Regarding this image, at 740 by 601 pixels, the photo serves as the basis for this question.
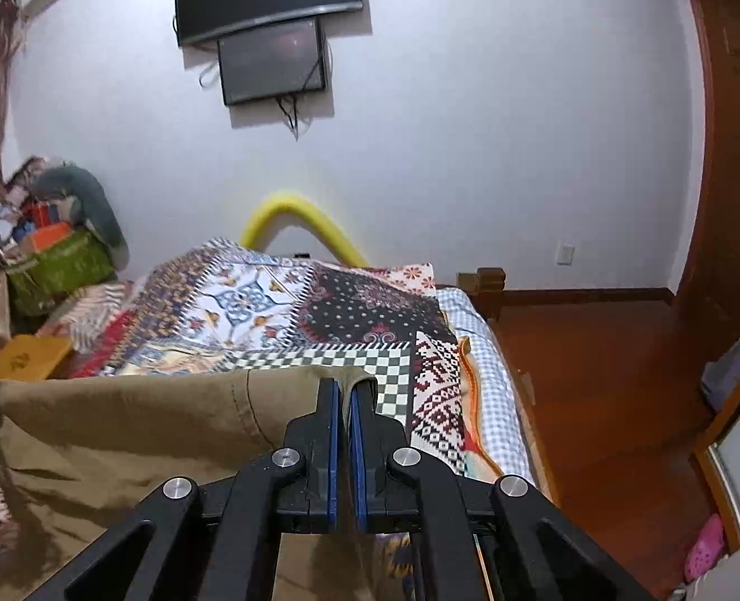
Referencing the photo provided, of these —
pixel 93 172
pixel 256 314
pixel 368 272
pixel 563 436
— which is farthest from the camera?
pixel 93 172

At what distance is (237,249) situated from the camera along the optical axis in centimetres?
70.5

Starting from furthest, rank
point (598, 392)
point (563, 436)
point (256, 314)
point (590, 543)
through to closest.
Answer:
point (598, 392) > point (563, 436) > point (256, 314) > point (590, 543)

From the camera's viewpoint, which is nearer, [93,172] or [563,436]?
[563,436]

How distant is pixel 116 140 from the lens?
116.5 centimetres

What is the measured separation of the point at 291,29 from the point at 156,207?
39.24 inches

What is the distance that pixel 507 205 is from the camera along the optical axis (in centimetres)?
136.9

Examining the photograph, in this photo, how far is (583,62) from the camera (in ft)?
3.27

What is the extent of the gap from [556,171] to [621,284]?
32.56 inches

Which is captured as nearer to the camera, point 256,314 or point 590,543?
point 590,543

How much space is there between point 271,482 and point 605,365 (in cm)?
153.8

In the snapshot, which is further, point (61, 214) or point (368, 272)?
point (61, 214)

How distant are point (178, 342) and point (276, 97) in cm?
103.8

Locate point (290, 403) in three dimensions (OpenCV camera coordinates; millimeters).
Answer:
(-34, 44, 141)

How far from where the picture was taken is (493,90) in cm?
111.5

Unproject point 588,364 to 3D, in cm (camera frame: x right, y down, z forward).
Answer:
(92.0, 25.8, 121.2)

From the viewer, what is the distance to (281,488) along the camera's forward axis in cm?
7.1

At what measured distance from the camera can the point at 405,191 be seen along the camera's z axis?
134.9 centimetres

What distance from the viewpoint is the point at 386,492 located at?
0.240ft

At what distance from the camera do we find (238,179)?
4.286ft

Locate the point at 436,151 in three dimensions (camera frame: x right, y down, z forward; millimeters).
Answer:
(269, -586, 1259)

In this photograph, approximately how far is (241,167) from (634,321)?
2034 millimetres

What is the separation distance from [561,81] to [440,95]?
558 mm
